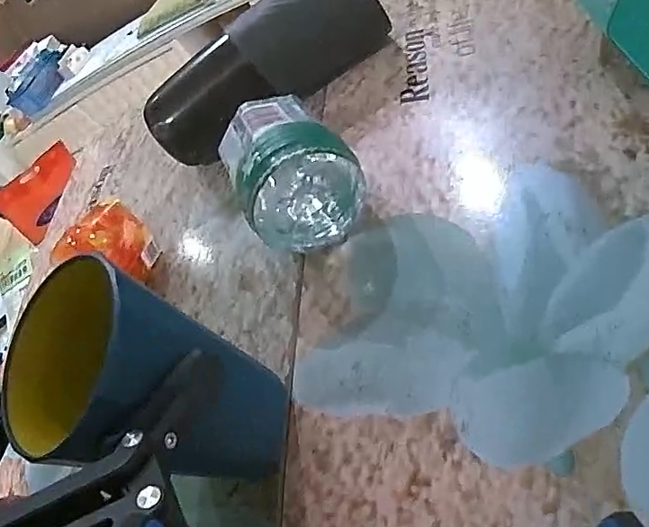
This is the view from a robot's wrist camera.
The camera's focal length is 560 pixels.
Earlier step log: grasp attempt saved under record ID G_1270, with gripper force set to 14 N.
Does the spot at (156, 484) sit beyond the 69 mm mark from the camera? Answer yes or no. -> Yes
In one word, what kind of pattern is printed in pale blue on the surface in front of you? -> floral
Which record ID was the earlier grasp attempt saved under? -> G_1270
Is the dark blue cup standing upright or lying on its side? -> lying on its side
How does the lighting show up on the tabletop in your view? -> Bright light reflects off the shiny surface as glaring white spots.
